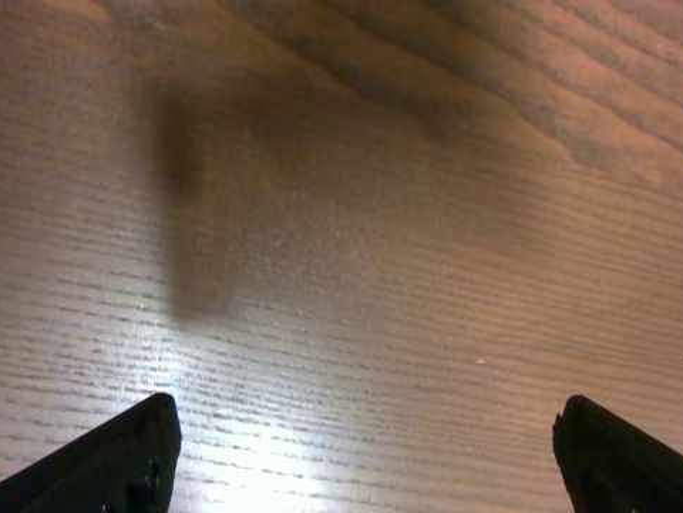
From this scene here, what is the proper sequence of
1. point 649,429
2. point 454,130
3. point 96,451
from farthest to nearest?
point 649,429 > point 454,130 > point 96,451

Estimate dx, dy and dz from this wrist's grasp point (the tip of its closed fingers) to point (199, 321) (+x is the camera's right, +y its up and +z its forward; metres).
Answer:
(-0.051, 0.012, 0.062)

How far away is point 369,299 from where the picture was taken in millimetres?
166

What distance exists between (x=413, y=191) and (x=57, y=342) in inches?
5.01

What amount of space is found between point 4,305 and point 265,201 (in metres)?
0.086

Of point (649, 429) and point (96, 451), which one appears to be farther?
point (649, 429)

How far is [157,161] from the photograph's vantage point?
0.147m

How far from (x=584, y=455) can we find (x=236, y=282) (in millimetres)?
113

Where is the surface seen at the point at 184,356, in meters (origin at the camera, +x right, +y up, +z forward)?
(-0.053, -0.034, 0.158)

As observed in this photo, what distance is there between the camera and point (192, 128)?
0.148m

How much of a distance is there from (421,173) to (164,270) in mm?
93

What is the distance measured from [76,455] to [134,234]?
9.0cm

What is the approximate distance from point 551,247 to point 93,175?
0.163 m

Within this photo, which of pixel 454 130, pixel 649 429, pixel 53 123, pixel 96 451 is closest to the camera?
pixel 96 451

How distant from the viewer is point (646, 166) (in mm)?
179

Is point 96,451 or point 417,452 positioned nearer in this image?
point 96,451

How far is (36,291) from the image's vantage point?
0.147 m

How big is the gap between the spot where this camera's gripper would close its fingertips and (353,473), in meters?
0.095

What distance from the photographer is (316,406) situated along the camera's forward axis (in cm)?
16.9

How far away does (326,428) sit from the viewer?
171 millimetres

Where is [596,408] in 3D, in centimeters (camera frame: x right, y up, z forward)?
(4.7, -2.8, 8.2)

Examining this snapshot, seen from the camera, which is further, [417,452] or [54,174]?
[417,452]

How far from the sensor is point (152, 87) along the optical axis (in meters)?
0.144

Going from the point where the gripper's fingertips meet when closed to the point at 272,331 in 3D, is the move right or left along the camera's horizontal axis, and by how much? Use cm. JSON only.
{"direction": "left", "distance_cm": 2.8}

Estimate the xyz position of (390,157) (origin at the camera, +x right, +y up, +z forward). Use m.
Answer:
(0.017, 0.034, 0.160)

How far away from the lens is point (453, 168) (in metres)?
0.165

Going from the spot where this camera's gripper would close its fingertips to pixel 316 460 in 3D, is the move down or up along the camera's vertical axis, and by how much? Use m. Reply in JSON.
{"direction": "down", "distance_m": 0.042}
